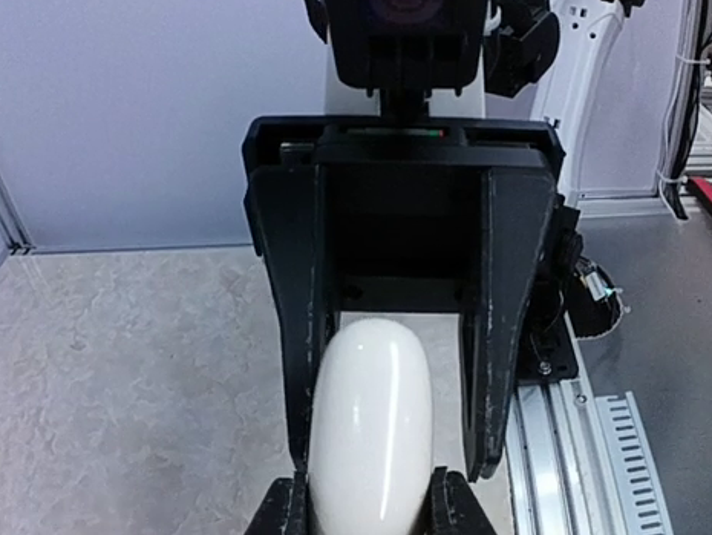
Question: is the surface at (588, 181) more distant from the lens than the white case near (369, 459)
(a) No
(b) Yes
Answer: b

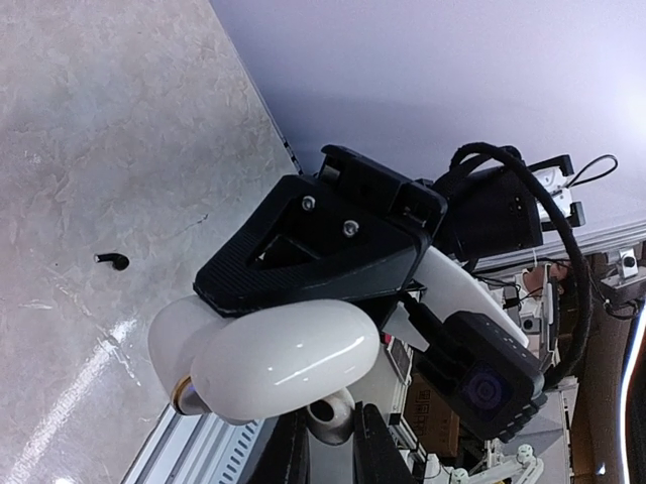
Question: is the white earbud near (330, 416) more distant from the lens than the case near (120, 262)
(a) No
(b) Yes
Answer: a

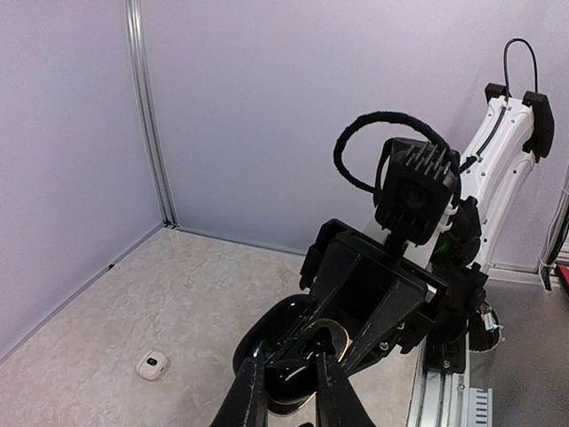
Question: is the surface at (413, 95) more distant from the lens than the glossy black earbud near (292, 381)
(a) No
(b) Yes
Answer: b

